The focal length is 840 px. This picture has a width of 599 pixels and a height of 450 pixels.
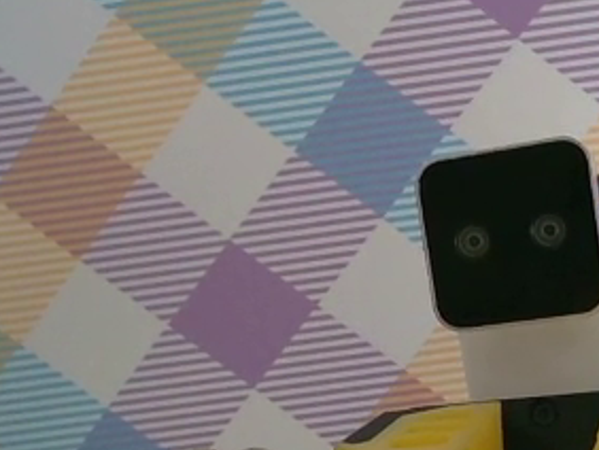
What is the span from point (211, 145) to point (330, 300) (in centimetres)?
15.6

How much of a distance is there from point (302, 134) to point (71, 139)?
18.6cm

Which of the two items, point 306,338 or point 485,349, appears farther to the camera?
point 306,338

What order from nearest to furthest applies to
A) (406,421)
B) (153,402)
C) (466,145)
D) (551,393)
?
(406,421) < (551,393) < (466,145) < (153,402)

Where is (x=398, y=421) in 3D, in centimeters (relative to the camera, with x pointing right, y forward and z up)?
(1.9, 16.0, -3.8)

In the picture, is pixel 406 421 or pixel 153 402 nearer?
pixel 406 421

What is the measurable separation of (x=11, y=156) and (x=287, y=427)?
312mm

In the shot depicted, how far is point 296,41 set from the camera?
671mm

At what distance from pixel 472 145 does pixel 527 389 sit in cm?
48.0

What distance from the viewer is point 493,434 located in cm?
15.8

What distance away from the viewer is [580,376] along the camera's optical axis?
0.618 feet

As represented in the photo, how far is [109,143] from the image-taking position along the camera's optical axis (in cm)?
70.1

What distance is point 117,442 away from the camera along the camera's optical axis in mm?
716

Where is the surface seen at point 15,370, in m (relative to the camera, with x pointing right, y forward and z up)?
(-0.232, 0.725, -0.122)

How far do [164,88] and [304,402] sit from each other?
27.6 centimetres

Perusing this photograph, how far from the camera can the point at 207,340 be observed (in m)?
0.699

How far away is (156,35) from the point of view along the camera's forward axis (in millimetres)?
689

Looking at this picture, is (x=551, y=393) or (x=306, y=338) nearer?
(x=551, y=393)

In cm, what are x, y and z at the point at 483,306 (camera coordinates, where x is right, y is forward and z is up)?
(4.4, 19.6, -2.0)

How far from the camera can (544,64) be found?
64.1 centimetres

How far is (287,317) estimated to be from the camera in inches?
27.08

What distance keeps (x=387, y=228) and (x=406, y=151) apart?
0.063 meters

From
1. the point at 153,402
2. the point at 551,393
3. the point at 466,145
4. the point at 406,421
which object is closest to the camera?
the point at 406,421
